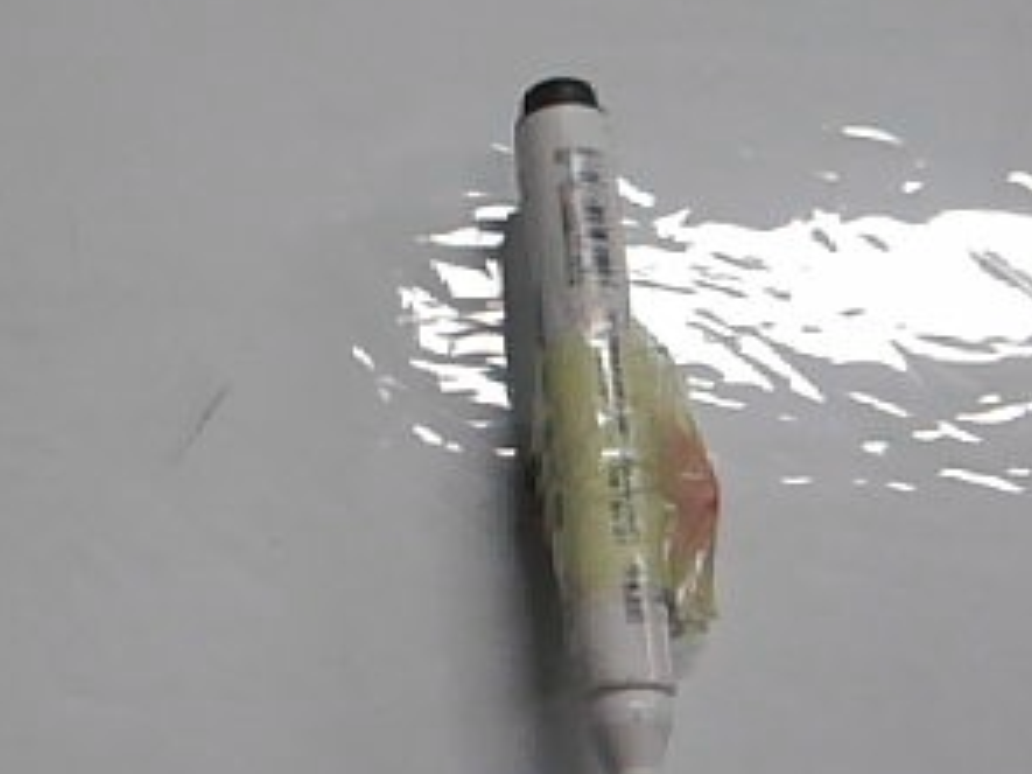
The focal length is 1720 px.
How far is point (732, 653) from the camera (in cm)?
27.9
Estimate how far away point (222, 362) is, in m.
0.298
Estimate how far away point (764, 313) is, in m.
0.301
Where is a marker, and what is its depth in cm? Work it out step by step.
Position in the image: (564, 246)
Endpoints: (541, 482), (648, 467)
Size in pixels = √((648 - 541)² + (482 - 467)²) = 108 px
Real size ≈ 1.7 cm
Depth = focal length · real size / size in pixels = 1720 · 1.7 / 108 = 27.1 cm
